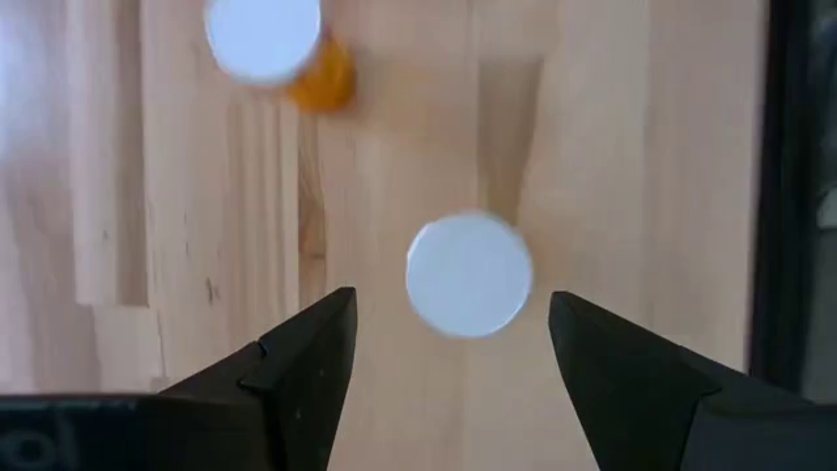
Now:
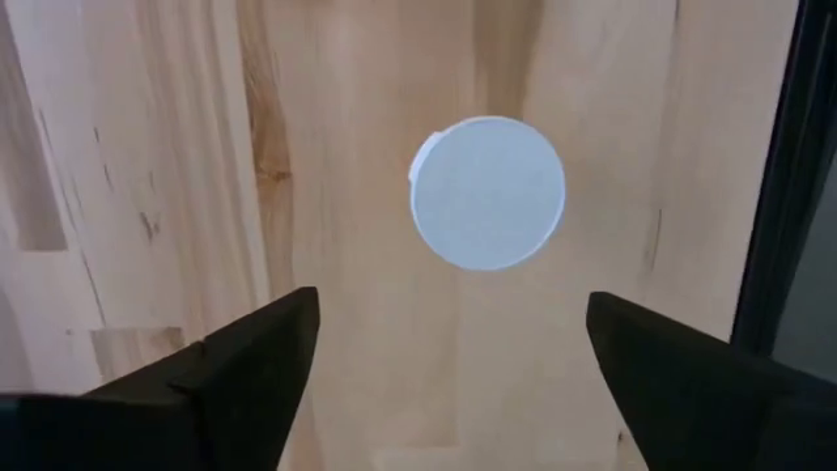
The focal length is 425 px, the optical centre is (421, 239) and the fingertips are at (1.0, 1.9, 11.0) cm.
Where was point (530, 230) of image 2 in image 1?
[501, 307]
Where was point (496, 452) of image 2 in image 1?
out of view
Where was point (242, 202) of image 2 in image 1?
[285, 275]
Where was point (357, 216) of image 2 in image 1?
[376, 293]
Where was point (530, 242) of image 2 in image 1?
[503, 316]
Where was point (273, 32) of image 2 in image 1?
[323, 148]
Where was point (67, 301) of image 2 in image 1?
[139, 351]
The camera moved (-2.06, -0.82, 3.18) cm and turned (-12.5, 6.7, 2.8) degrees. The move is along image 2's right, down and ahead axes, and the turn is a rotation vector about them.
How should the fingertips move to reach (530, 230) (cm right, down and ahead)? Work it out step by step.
In image 1: (501, 307)
Lens distortion: small
Without the rotation = (501, 307) rotated by (12.5, -6.7, -2.8) degrees = (451, 211)
Shift in x = 451 − 530 = -79 px
Pixels from centre = 451 − 421 = 30 px
Depth = (focal length × move right − pixels from centre × move ahead) ÷ shift = (425 × (-2.06) − 30 × 3.18) ÷ (-79) = (-875.5 − 95.4) ÷ (-79) = -970.9 ÷ (-79) = 12.3 cm
Right of the camera = (x − centre x) × depth ÷ focal length = (530 − 421) × 12.3 ÷ 425 = 3.2 cm
Down from the camera = (y − centre y) × depth ÷ focal length = (230 − 239) × 12.3 ÷ 425 = -0.3 cm
From the fingertips = (right, down, depth) − fingertips = (3.2, -0.3, 12.3) − (1.0, 1.9, 11.0) = (2.2, -2.2, 1.3) cm
Between the fingers? no
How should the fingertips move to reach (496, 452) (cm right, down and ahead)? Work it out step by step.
In image 1: out of view, so can't triangulate
Depth ≈ 22.3 cm
Right of the camera = (x − centre x) × depth ÷ focal length = (496 − 421) × 22.3 ÷ 425 = 3.9 cm
Down from the camera = (y − centre y) × depth ÷ focal length = (452 − 239) × 22.3 ÷ 425 = 11.2 cm
From the fingertips = (right, down, depth) − fingertips = (3.9, 11.2, 22.3) − (1.0, 1.9, 11.0) = (2.9, 9.3, 11.3) cm
Between the fingers? no
